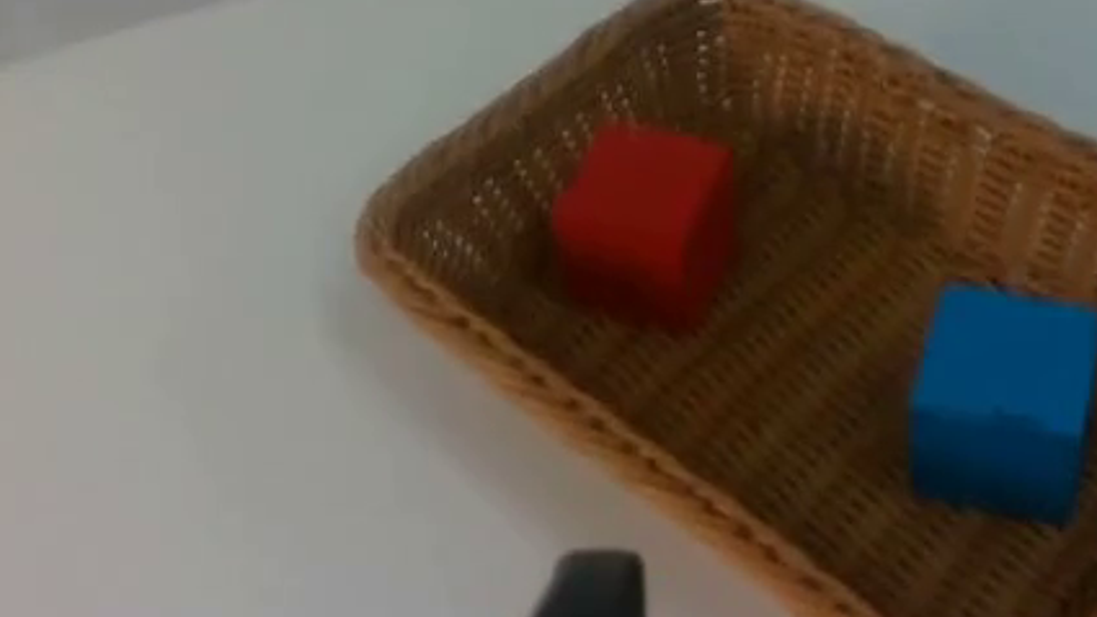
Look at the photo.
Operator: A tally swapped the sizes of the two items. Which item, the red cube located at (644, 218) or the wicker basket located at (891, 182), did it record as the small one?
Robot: the wicker basket
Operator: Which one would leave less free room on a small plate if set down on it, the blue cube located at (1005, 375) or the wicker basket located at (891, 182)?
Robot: the wicker basket
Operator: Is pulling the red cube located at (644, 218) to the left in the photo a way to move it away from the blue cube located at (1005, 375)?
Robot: yes
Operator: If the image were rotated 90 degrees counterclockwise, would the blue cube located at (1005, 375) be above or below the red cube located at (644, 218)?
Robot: above
